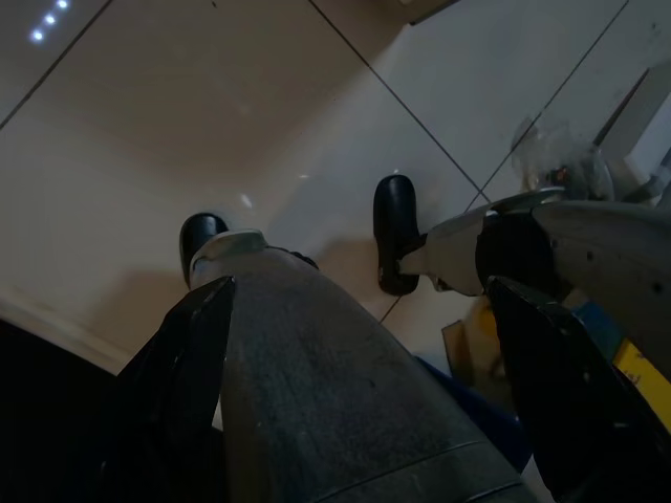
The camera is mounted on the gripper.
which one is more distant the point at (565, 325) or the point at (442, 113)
The point at (442, 113)
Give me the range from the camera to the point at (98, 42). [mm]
Around 517 mm
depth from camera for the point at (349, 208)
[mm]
Around 670 mm
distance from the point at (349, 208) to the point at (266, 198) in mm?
Around 132 mm
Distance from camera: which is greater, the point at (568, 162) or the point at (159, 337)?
The point at (568, 162)
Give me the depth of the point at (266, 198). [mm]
Around 622 mm
